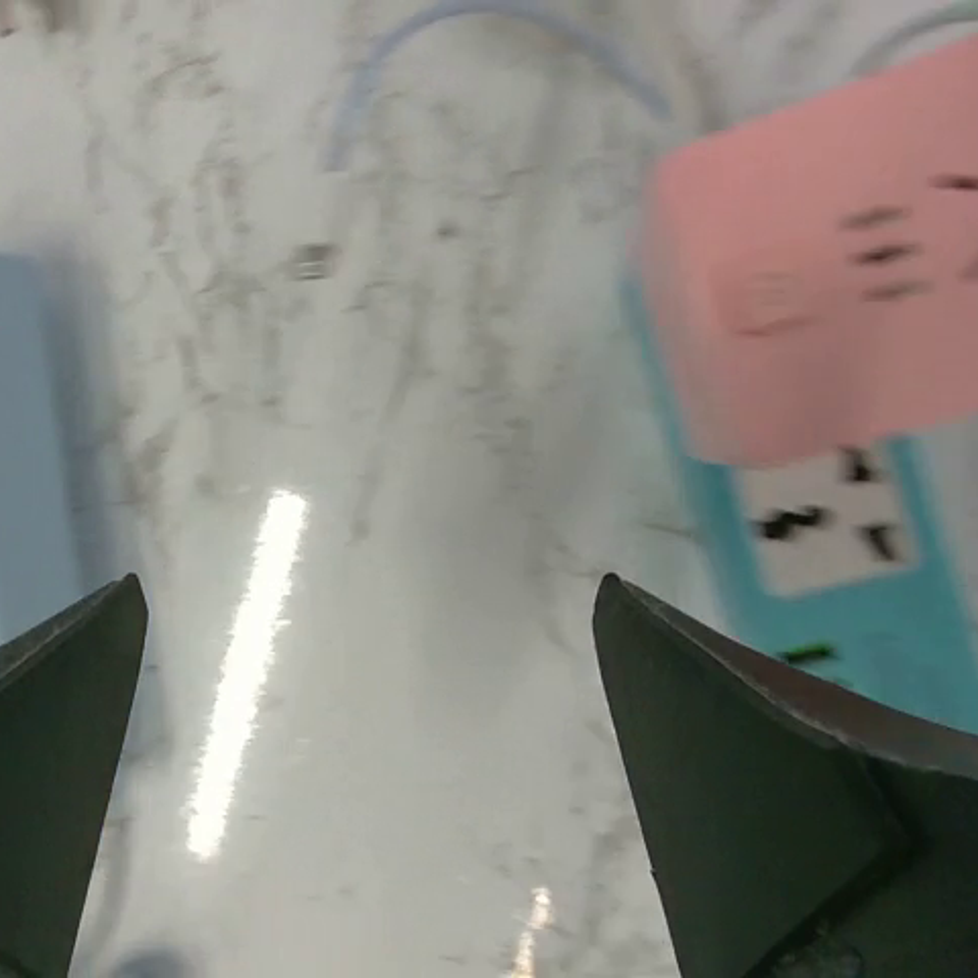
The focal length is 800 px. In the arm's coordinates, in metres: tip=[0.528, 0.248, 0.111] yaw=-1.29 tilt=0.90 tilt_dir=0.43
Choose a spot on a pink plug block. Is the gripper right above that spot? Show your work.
Pink plug block: at (840, 243)
Spot straight below the gripper: (427, 565)
Gap right in the picture ~ 0.082 m
Gap up in the picture ~ 0.062 m
Picture right, in the arm's axes = (cos(yaw), sin(yaw)) = (cos(-1.29), sin(-1.29)) = (0.277, -0.961)
Picture up, in the arm's axes = (-sin(yaw), cos(yaw)) = (0.961, 0.277)
Move = gap right * picture right + gap up * picture up = 0.082 * (0.277, -0.961) + 0.062 * (0.961, 0.277) = (0.082, -0.062) m
New position = tip + move = (0.528, 0.248) + (0.082, -0.062) = (0.610, 0.186) m
Length of the move = sqrt(0.082**2 + (-0.062)**2) = 0.103 m
Lined up (within 0.02 m)? 0.103 >= 0.02, so no
